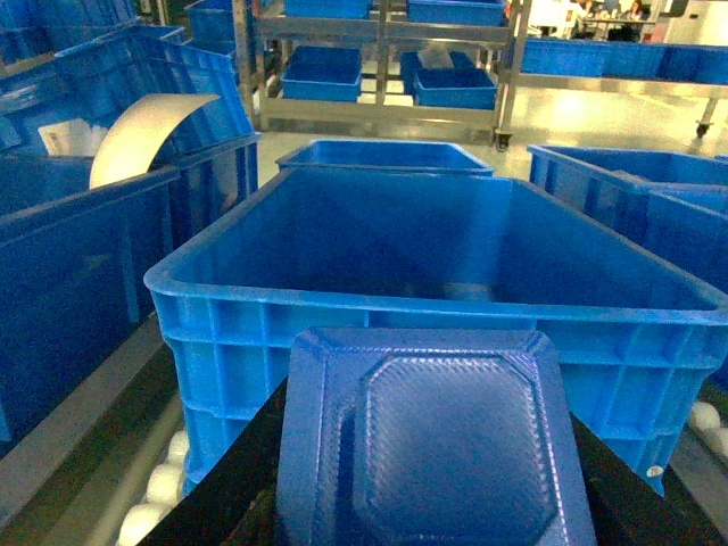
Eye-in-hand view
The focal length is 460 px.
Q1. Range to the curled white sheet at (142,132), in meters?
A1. 0.546 meters

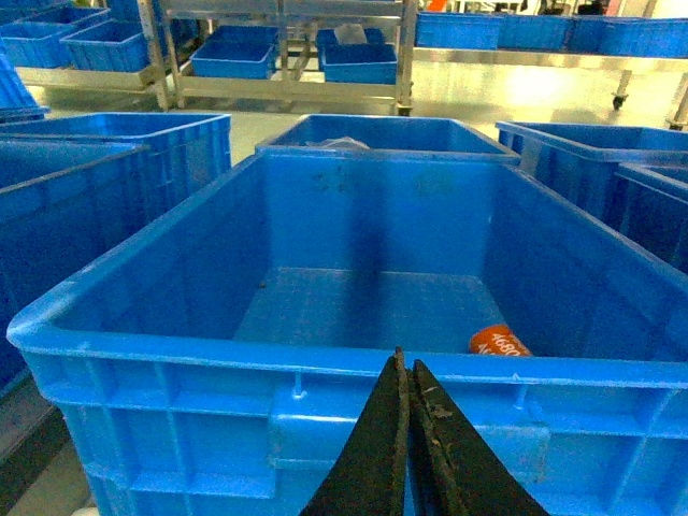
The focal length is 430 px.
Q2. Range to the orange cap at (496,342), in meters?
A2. 0.372 meters

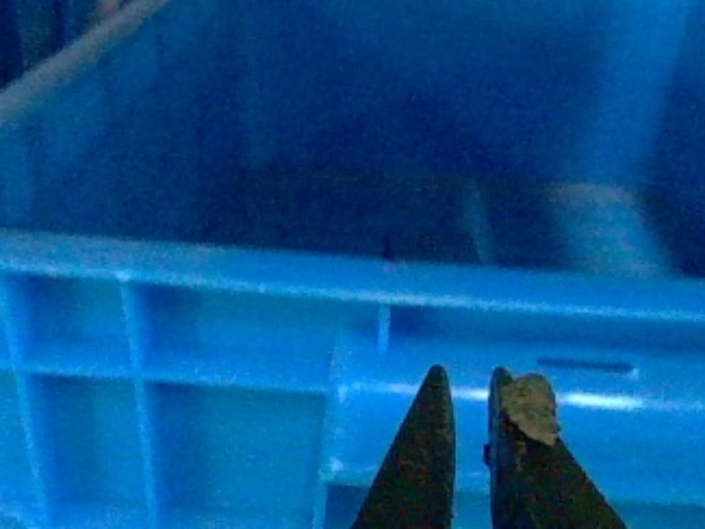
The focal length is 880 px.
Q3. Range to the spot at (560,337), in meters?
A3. 0.178 meters

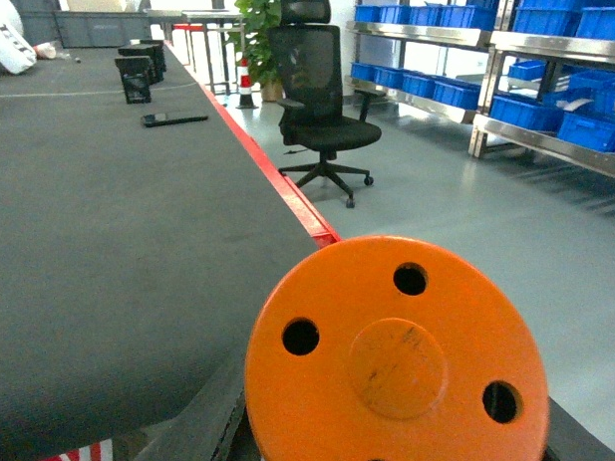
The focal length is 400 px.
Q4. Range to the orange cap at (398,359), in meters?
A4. 0.067 meters

